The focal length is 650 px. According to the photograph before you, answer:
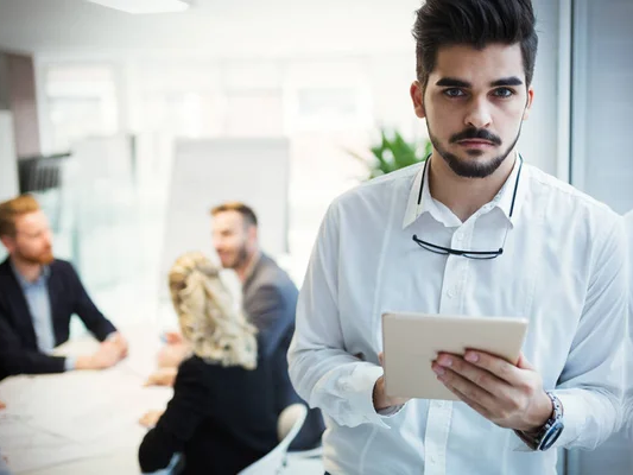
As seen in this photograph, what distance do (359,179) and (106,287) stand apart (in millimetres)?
1080

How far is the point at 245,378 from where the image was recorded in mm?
2531

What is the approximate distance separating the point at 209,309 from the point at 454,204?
1.43 meters

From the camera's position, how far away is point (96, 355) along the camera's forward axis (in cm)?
252

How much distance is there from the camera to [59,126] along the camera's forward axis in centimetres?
249

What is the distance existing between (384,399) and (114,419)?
1.62 metres

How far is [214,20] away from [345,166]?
0.74 m

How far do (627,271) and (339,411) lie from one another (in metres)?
0.64

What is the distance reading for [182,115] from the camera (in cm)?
257

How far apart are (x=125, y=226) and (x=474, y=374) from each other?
1887mm

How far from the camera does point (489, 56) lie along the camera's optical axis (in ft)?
3.96

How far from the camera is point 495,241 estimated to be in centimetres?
131

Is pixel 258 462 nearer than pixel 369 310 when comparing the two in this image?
No

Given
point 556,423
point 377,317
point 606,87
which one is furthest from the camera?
point 606,87

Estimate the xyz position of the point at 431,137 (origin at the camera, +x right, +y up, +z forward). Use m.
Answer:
(0.23, 0.20, 1.27)

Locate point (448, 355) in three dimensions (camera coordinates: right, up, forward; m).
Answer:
(0.21, -0.19, 1.03)

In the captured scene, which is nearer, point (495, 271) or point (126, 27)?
point (495, 271)

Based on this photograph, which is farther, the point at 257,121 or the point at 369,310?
the point at 257,121

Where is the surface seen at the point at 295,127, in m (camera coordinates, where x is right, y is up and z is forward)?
(-0.08, 0.43, 2.53)

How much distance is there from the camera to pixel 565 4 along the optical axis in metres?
1.86

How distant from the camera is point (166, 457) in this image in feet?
8.25

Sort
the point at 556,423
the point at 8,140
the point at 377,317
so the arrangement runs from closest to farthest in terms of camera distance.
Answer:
the point at 556,423
the point at 377,317
the point at 8,140

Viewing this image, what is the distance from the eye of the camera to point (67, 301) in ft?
8.14
